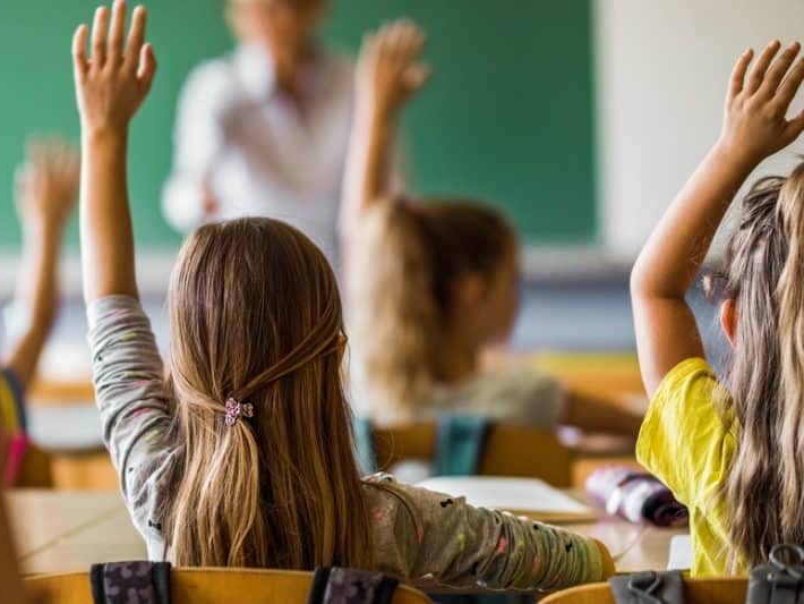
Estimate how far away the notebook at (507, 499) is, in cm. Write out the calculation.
Edge pixels: (425, 479), (597, 518)
Real size ≈ 21.1 cm
Apparent size = √((597 - 425)² + (518 - 479)²) = 176 px
Focal length ≈ 2850 px
Distance from the camera = focal length × real size / apparent size = 2850 × 21.1 / 176 = 341.7 cm
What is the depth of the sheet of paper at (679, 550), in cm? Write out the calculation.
Edge pixels: (679, 534), (679, 570)
Real size ≈ 3.9 cm
Apparent size = 570 - 534 = 36 px
Distance from the camera = focal length × real size / apparent size = 2850 × 3.9 / 36 = 308.8 cm
